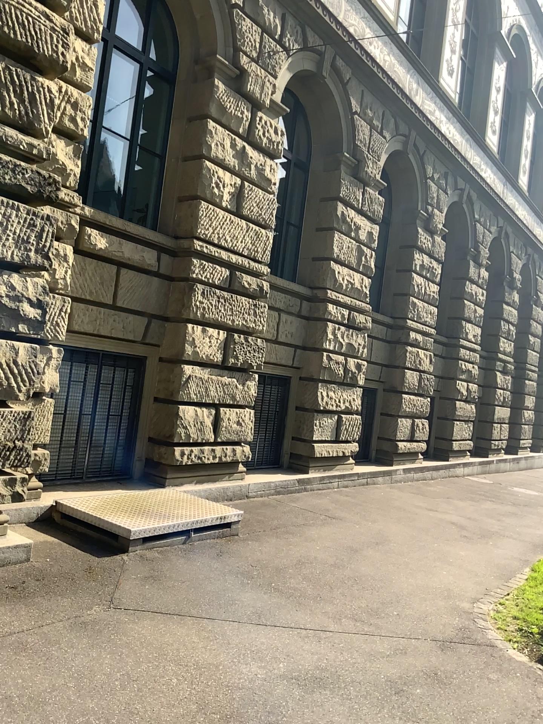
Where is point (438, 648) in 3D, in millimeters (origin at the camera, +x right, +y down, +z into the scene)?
(1071, 1873, 3844)

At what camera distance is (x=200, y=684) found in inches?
123

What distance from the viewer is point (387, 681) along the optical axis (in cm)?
339

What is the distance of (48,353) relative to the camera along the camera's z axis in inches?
187

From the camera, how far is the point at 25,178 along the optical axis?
14.7 ft

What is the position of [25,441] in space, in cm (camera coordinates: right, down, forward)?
(-187, 67, 461)

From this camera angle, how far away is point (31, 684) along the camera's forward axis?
293 centimetres

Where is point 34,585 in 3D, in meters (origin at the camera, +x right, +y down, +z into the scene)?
(-1.59, 1.55, 4.04)

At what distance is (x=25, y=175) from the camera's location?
450 centimetres

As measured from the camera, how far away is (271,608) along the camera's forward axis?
4191mm

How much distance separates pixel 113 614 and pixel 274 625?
1040mm

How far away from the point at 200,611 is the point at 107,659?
848 mm

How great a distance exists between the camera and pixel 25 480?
472 cm

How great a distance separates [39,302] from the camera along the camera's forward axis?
15.4 feet
